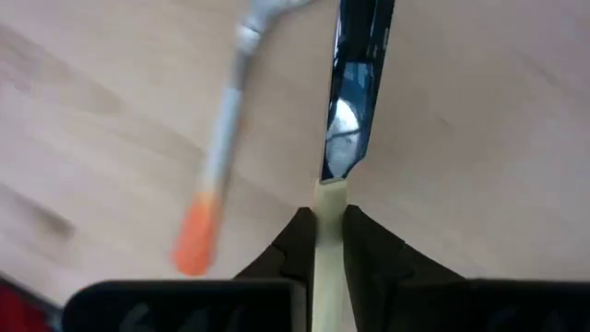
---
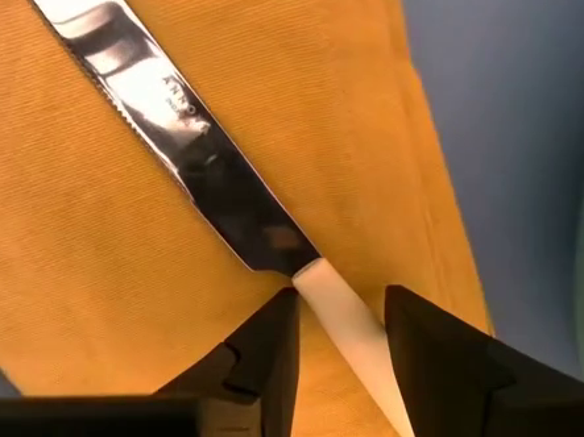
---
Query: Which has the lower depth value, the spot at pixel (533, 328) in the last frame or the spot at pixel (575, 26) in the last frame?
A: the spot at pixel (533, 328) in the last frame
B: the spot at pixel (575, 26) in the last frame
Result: B
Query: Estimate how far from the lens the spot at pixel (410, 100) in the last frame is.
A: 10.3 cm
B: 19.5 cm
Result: A
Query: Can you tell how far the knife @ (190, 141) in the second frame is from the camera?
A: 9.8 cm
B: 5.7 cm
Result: A
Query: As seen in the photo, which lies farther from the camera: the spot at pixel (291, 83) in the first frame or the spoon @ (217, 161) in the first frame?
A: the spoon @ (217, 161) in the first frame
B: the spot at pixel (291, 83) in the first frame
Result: A
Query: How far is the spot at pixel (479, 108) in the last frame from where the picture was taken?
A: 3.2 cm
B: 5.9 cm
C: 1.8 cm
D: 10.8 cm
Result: D
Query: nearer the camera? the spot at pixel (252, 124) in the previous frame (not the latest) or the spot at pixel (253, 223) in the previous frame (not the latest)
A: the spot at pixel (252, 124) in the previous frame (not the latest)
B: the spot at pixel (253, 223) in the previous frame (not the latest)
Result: A
